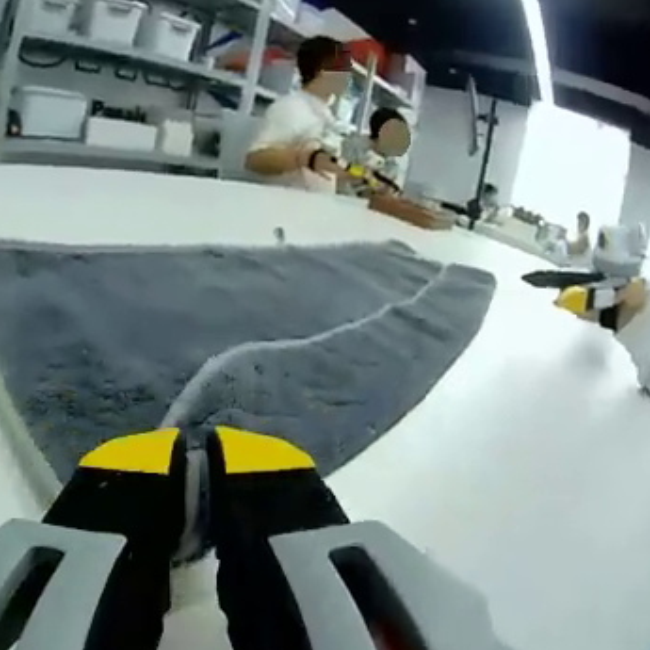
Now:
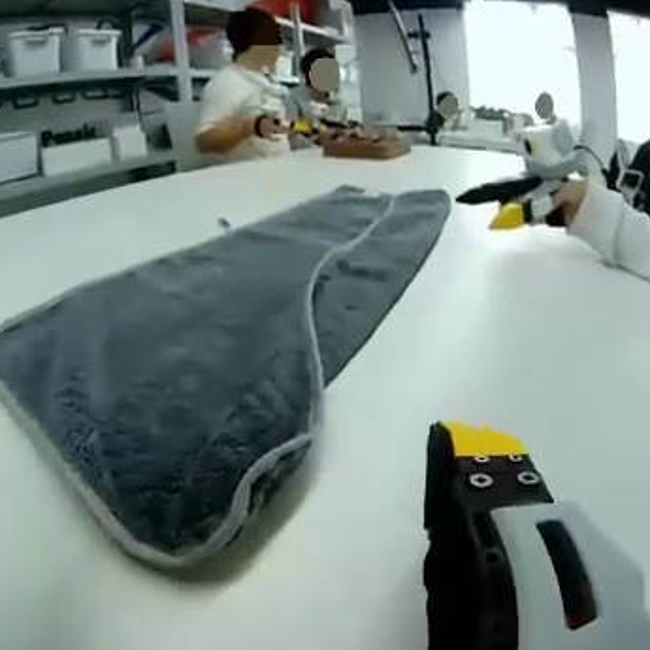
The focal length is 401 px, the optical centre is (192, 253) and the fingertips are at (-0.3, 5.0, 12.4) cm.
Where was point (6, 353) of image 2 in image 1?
out of view
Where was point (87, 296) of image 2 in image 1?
[112, 258]
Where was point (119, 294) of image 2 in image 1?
[153, 269]
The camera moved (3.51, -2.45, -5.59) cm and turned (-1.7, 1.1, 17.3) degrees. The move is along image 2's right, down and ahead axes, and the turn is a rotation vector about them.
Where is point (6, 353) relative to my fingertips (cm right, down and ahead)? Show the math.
Match in image 1: out of view, so can't triangulate
Depth ≈ 27.6 cm
Right of the camera ≈ -14.2 cm
Down from the camera ≈ 7.6 cm
Offset = (right, down, depth) - fingertips = (-14.2, 7.6, 27.6) - (-0.3, 5.0, 12.4) = (-13.9, 2.6, 15.2) cm
Between the fingers? no
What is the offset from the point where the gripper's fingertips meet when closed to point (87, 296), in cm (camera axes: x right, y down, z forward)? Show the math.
Match in image 1: (112, 258)
Lens distortion: too large to triangulate
Depth ≈ 36.3 cm
Right of the camera ≈ -9.7 cm
Down from the camera ≈ 4.0 cm
Offset = (right, down, depth) - fingertips = (-9.7, 4.0, 36.3) - (-0.3, 5.0, 12.4) = (-9.4, -1.0, 23.9) cm
Between the fingers? no
